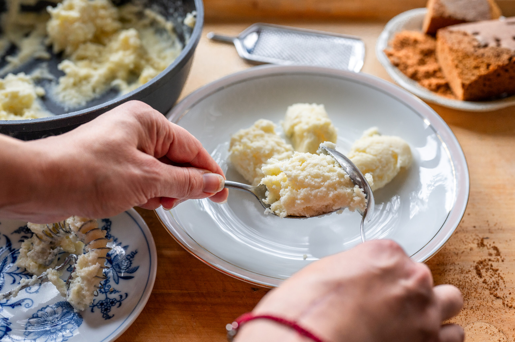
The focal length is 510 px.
If you measured from the camera, would the metal grater at column 297, row 47 or point column 303, row 187 be closer?
Point column 303, row 187.
If I'm looking through this camera, how far away is the mashed potato-like mixture at column 309, row 186? I need it in m.
0.328 meters.
Depth reading at point column 281, row 253? I need it in m.
0.337 meters.
How much distance separates the camera from point column 494, row 204? I need it in m.
0.380 meters.
please estimate depth for point column 248, row 233
I need it in m.
0.348 meters.
Next, the distance between the metal grater at column 297, row 47 and the mashed potato-like mixture at column 309, row 186. I need it in m.
0.215 meters.
Roughly how far is point column 281, row 253 from point column 248, row 233 in the actual scene? I need it in m.
0.027 meters.
